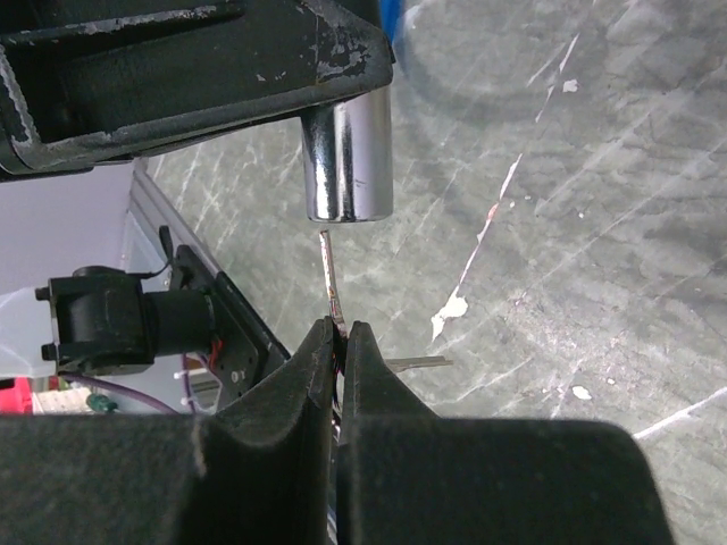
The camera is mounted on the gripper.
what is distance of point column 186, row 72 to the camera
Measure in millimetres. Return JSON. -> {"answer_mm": 110}
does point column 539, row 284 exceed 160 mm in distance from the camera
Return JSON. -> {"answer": true}
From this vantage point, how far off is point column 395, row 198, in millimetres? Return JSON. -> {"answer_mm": 312}
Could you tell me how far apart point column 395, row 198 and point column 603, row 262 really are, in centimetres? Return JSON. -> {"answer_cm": 13.4}
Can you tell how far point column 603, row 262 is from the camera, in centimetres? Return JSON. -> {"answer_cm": 21.9}
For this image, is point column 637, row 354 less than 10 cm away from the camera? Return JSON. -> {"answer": false}
